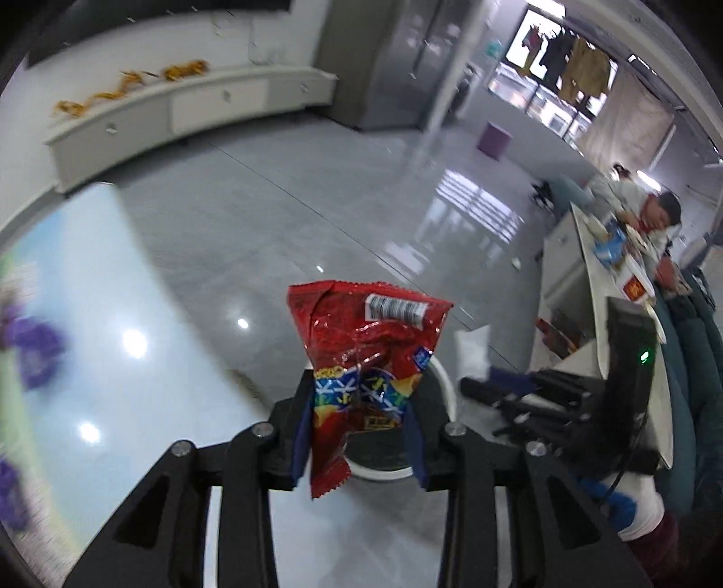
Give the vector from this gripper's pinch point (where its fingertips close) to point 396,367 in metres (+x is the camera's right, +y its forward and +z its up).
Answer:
(0.014, -0.035, 0.013)

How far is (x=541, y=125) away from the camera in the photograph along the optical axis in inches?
97.23

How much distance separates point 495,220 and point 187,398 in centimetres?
175.7

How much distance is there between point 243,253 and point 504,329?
0.985 metres

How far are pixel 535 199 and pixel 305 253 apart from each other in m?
2.370

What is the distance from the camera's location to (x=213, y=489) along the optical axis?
0.125m

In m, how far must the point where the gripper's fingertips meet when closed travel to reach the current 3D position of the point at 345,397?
0.035

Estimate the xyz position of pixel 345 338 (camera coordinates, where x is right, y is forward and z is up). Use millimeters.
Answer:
(-4, 98, -12)

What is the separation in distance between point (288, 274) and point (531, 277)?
122.7 cm

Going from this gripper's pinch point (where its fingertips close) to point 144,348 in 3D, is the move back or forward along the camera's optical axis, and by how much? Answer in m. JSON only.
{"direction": "forward", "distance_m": 0.033}

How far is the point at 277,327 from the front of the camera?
718 millimetres

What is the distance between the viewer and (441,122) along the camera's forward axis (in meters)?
2.416

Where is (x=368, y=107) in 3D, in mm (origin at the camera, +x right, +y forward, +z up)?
(72, 1574, 1367)

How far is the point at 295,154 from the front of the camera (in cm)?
129.4

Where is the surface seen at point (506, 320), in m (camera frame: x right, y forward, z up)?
(0.598, 1.005, -0.061)

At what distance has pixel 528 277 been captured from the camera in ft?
4.108

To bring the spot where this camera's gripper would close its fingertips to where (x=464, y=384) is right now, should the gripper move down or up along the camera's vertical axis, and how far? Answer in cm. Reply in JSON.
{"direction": "down", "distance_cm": 2.9}

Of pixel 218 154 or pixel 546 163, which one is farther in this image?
pixel 546 163

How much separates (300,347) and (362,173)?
41.10 inches

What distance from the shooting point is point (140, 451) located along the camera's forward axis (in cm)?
12.3

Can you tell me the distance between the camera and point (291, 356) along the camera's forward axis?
2.237ft

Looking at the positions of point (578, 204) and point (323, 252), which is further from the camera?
point (578, 204)

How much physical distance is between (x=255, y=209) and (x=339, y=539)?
1052 mm

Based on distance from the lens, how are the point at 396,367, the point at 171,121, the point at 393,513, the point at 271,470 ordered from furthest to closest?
the point at 171,121, the point at 393,513, the point at 396,367, the point at 271,470

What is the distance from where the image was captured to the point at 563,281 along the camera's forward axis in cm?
83.6

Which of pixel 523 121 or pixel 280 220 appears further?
pixel 523 121

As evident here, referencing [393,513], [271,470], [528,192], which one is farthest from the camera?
[528,192]
